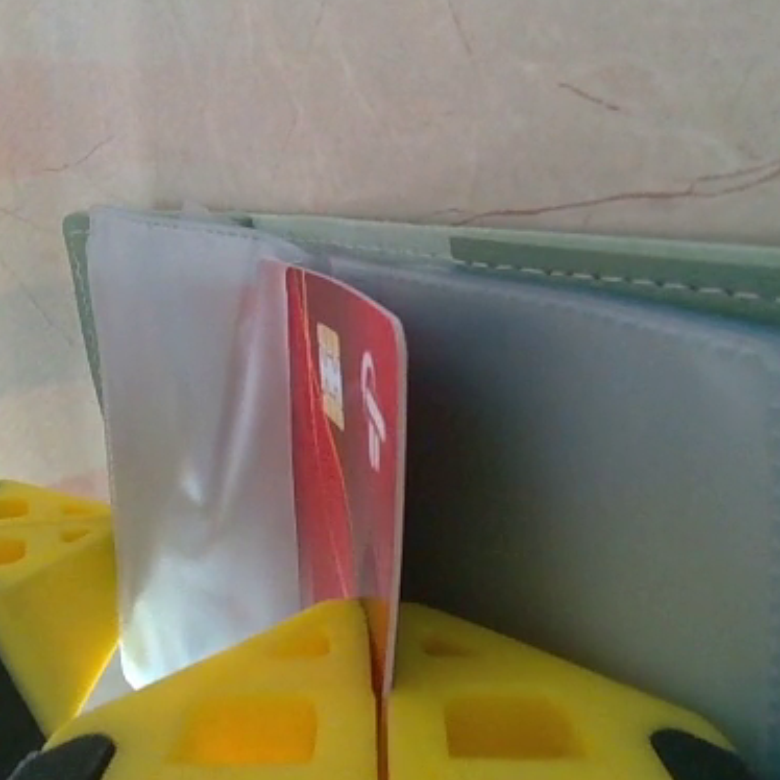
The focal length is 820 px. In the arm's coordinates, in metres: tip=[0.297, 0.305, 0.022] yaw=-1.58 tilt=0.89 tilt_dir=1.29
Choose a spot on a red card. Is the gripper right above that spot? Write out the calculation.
Red card: at (340, 439)
Going straight down, the gripper lands at: (446, 611)
Gap right in the picture ≈ -0.009 m
Gap up in the picture ≈ 0.022 m
Picture right, in the arm's axes = (cos(yaw), sin(yaw)) = (cos(-1.58), sin(-1.58)) = (-0.009, -1.000)
Picture up, in the arm's axes = (-sin(yaw), cos(yaw)) = (1.000, -0.009)
Move = gap right × picture right + gap up × picture up = -0.009 × (-0.009, -1.000) + 0.022 × (1.000, -0.009) = (0.022, 0.009) m
Goal = tip + move = (0.297, 0.305) + (0.022, 0.009) = (0.319, 0.314) m
Length of the move = √(0.022² + 0.009²) = 0.024 m
Lined up (within 0.02 m)? 0.024 ≥ 0.02, so no
